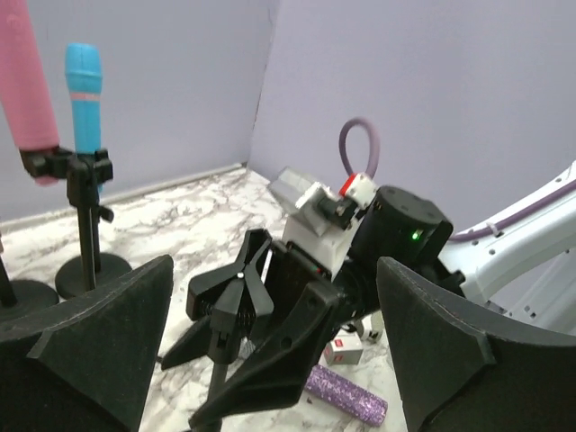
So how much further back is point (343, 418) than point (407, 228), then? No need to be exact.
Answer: 214 millimeters
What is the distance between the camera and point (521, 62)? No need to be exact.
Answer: 618 millimeters
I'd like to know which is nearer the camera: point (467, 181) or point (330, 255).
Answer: point (330, 255)
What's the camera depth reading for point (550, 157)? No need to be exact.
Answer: 637 millimeters
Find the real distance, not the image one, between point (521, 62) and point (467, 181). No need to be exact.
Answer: 233 millimeters
